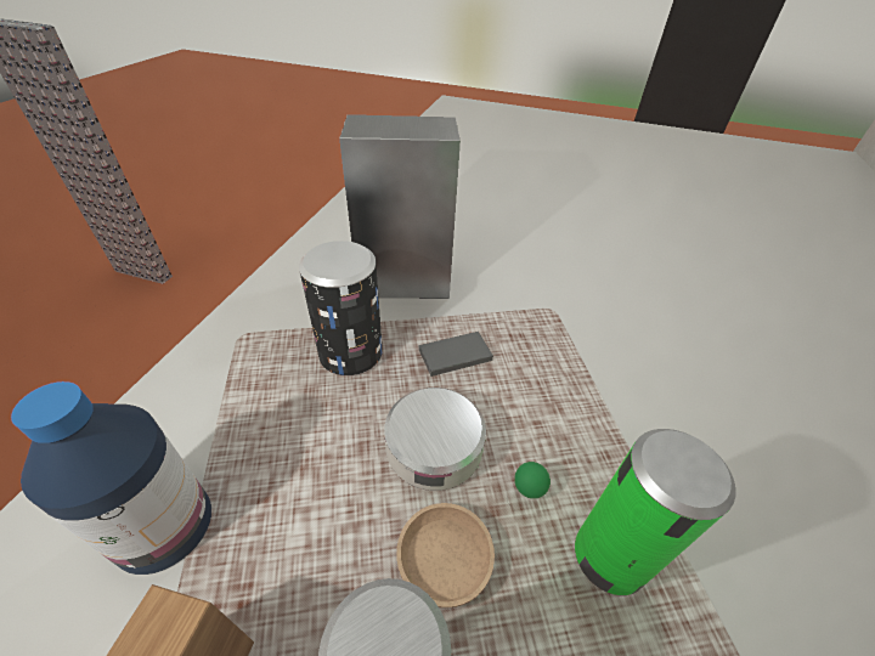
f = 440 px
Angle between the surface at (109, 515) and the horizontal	90°
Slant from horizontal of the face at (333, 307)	90°
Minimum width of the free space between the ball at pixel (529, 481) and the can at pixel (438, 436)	0.031 m
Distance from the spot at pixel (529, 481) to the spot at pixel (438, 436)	0.079 m
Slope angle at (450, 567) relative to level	0°
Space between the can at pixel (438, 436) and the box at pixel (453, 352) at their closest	0.038 m
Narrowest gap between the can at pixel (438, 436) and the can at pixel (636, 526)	0.090 m
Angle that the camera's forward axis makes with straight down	46°
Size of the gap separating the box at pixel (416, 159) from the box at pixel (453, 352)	0.071 m
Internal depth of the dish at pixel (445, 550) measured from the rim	0.013 m
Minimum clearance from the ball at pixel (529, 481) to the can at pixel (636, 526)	0.034 m
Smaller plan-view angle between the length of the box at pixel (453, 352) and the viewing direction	68°
